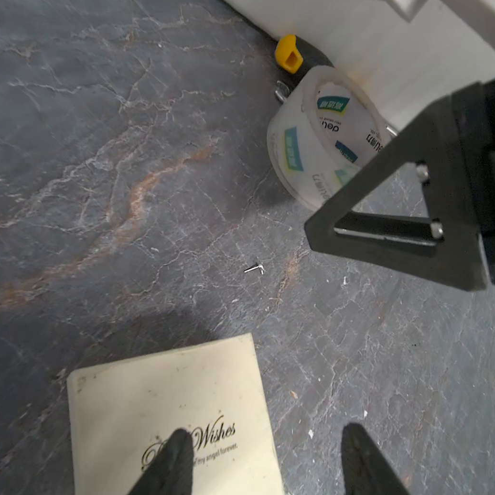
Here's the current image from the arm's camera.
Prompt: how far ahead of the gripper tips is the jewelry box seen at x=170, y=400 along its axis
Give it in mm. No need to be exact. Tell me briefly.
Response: 32 mm from the fingertips.

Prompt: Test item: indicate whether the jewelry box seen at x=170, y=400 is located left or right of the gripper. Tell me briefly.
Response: Looks like left.

